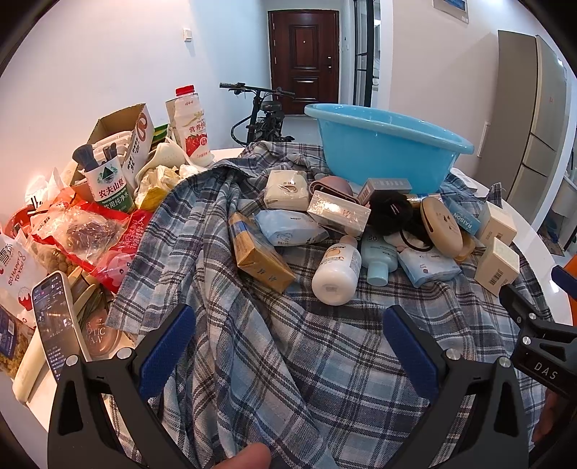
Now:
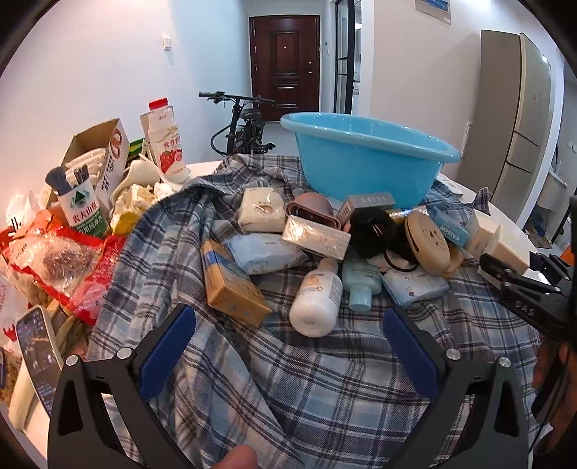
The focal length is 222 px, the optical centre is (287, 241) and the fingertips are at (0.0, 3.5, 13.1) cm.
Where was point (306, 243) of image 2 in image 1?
[330, 216]
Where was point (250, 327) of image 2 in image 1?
[274, 293]
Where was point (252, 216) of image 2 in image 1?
[277, 194]
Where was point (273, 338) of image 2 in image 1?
[296, 304]
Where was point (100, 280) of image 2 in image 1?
[125, 250]
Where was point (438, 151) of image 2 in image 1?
[453, 141]
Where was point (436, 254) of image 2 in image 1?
[449, 238]
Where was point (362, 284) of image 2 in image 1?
[380, 260]
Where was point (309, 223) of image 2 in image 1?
[332, 197]
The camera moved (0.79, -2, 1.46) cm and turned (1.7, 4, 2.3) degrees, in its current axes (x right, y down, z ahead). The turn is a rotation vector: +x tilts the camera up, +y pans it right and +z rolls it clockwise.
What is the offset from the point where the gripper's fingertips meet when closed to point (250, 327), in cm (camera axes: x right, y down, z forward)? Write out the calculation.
In image 1: (274, 293)
Lens distortion: too large to triangulate
Depth ≈ 17.8 cm
Right of the camera ≈ -3.1 cm
Down from the camera ≈ 7.3 cm
From the fingertips = (right, down, depth) - fingertips = (-3.1, 7.3, 17.8) - (0.0, 3.5, 13.1) = (-3.1, 3.8, 4.7) cm
Between the fingers? no
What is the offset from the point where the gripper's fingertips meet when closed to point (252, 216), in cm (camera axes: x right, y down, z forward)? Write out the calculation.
In image 1: (277, 194)
Lens distortion: small
Corrected for the turn = (277, 194) rotated by (-1.7, -4, -2.3) degrees = (260, 201)
Shift in y = 201 - 216 = -15 px
Pixels from centre = 201 - 241 = -40 px
Depth = (focal length × move down - pixels from centre × move ahead) / shift = (222 × (-2) - (-40) × 1.46) / (-15) = (-444 - (-58.4)) / (-15) = -385.6 / (-15) = 25.7 cm
Right of the camera = (x - centre x) × depth / focal length = (252 - 287) × 25.7 / 222 = -4.1 cm
Down from the camera = (y - centre y) × depth / focal length = (216 - 241) × 25.7 / 222 = -2.9 cm
From the fingertips = (right, down, depth) - fingertips = (-4.1, -2.9, 25.7) - (0.0, 3.5, 13.1) = (-4.1, -6.4, 12.6) cm
Between the fingers? no
